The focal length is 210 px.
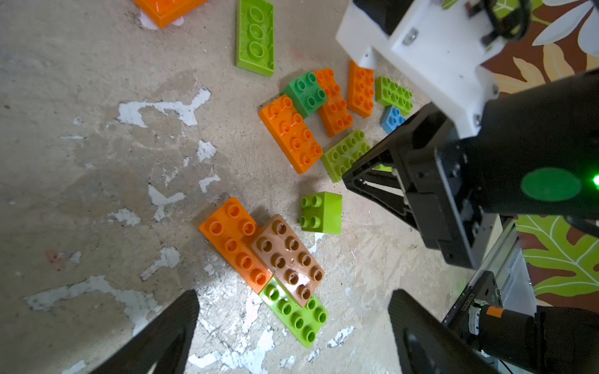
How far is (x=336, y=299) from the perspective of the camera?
0.204m

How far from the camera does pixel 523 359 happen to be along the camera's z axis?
26.6cm

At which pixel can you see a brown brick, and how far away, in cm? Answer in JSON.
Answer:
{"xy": [287, 259], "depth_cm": 16.1}

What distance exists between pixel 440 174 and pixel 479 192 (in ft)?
0.112

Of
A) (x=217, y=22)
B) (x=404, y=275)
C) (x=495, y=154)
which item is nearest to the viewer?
(x=495, y=154)

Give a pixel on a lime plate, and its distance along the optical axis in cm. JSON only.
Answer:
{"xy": [296, 315], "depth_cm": 16.8}

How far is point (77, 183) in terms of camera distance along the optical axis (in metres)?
0.120

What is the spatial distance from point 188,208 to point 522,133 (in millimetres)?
186

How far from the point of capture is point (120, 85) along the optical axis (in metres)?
0.137

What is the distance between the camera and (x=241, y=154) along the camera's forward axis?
0.173 metres

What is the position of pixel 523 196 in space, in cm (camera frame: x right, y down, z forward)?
(10.0, 0.5, 9.2)

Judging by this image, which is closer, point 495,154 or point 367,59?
point 495,154

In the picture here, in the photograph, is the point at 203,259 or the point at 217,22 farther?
the point at 217,22

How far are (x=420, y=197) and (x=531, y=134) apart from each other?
4.7cm

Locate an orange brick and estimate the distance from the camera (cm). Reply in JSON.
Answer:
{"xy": [233, 239], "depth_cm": 14.7}

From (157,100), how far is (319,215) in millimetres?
143

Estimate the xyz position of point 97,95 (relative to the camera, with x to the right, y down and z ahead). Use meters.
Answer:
(-0.124, -0.051, 0.130)

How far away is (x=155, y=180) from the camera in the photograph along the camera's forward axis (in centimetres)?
14.0

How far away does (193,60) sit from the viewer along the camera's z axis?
163mm

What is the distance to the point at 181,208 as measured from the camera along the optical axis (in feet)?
0.479
